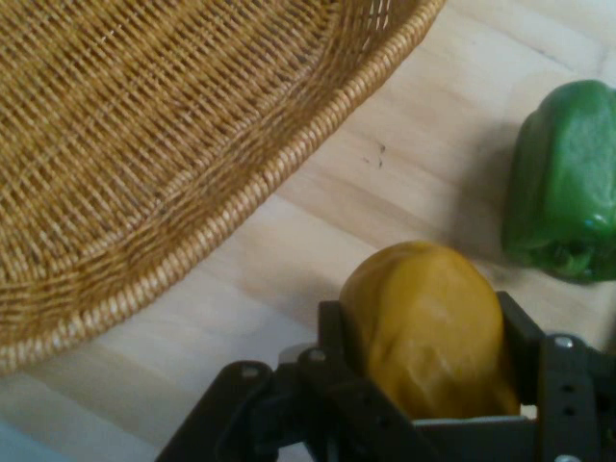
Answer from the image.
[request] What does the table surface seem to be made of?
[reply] It seems to be made of light-coloured wood.
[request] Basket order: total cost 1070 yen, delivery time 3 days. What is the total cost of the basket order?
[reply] 1070 yen
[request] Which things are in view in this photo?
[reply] A woven basket, a green pepper, a yellow-orange item, a black gripper and a wooden surface.
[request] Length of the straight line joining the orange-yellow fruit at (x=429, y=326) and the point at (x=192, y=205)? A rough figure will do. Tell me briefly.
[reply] Around 14 centimeters.
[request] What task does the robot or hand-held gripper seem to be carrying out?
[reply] It seems to be picking up or placing a rounded, yellow-orange item near a basket.
